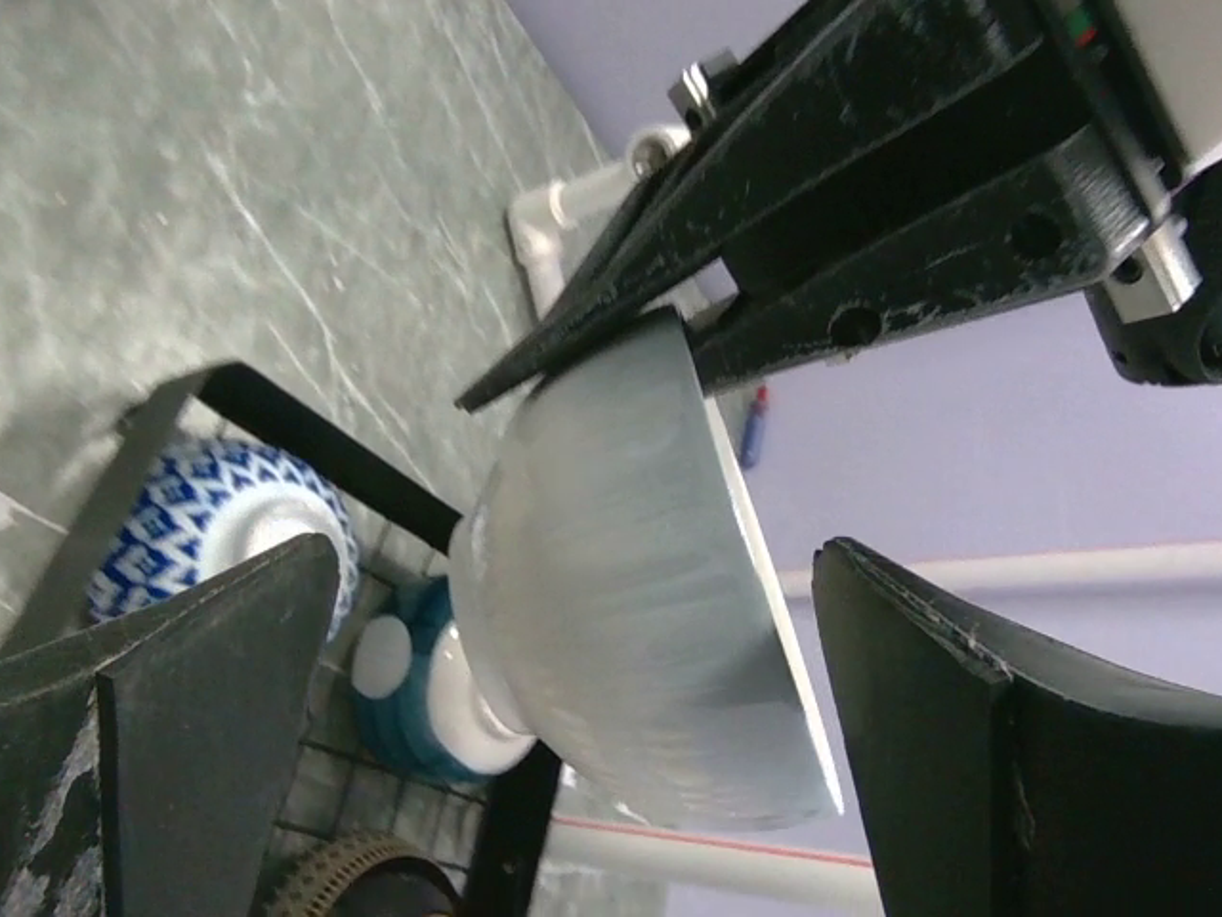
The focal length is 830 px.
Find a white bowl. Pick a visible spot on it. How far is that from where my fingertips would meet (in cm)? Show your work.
Where the fingertips would meet: at (573, 558), depth ≈ 14.9 cm
White bowl: at (621, 610), depth ≈ 14.3 cm
Ahead = object depth − fingertip depth = 14.3 − 14.9 = -0.6 cm
Right of the fingertips ≈ 0.9 cm
Down from the fingertips ≈ 0.8 cm
Total distance = √(ahead² + right² + down²) = √((-0.6)² + 0.9² + 0.8²) = 1.3 cm
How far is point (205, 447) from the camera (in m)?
0.352
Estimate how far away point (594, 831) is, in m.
0.451
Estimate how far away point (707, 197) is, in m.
0.147
